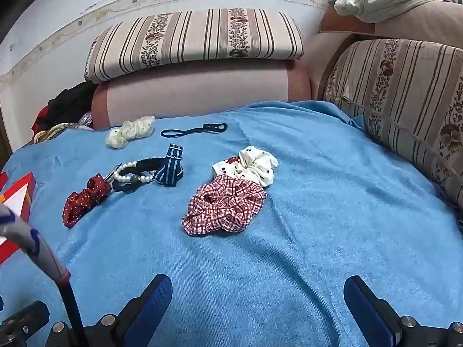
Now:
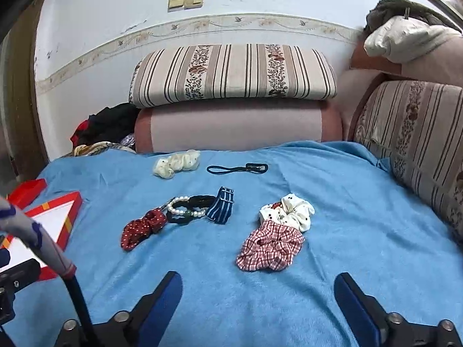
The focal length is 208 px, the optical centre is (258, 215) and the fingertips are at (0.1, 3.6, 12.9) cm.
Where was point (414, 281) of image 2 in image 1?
[404, 241]
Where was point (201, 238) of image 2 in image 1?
[148, 204]
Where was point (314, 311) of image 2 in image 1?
[282, 282]
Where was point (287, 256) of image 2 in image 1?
[243, 213]
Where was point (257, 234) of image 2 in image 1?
[204, 189]
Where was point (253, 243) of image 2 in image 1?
[200, 200]
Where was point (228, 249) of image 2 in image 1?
[176, 213]
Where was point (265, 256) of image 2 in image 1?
[215, 215]
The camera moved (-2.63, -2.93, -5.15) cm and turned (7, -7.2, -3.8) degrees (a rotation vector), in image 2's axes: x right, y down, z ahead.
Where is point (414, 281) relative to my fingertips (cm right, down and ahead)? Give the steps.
In image 1: (404, 241)
Lens distortion: too large to triangulate
Depth ≈ 23.3 cm
Right of the camera ≈ 23.3 cm
Down from the camera ≈ 9.9 cm
From the fingertips = (right, down, depth) - fingertips = (23.3, 9.9, 23.3) - (0.1, 3.6, 12.9) = (23.2, 6.3, 10.4) cm
Would closing now pinch that exact spot? no
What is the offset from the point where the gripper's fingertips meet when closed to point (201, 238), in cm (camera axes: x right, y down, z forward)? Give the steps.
In image 1: (148, 204)
Lens distortion: too large to triangulate
Depth ≈ 32.8 cm
Right of the camera ≈ -9.2 cm
Down from the camera ≈ 3.8 cm
From the fingertips = (right, down, depth) - fingertips = (-9.2, 3.8, 32.8) - (0.1, 3.6, 12.9) = (-9.3, 0.2, 19.9) cm
Would closing now pinch that exact spot? no
